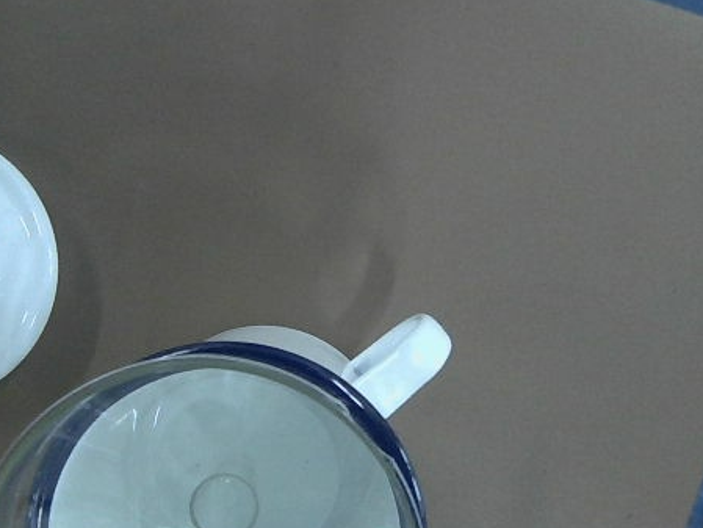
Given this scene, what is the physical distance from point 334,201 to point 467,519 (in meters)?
0.136

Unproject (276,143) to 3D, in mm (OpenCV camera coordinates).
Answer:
(-29, -47, 285)

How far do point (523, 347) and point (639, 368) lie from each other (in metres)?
0.046

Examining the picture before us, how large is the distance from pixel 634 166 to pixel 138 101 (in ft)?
0.639

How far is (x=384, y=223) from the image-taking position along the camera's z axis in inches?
11.25

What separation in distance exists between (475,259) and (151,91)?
143mm

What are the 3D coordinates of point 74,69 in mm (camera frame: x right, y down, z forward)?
(-109, -77, 286)

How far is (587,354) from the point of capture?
0.941 ft

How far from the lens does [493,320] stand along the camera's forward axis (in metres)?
0.287

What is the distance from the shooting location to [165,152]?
0.937ft

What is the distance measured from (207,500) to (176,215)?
0.384 feet

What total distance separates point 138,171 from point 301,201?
0.215 ft

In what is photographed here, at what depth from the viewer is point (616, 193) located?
0.285 meters

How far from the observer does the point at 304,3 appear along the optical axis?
0.284 meters

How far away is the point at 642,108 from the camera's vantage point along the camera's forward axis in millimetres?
284

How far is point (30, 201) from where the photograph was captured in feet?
0.910

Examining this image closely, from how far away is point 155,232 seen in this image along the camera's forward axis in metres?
0.287

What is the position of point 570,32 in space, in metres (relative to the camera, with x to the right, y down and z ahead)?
(0.084, -0.089, 0.284)
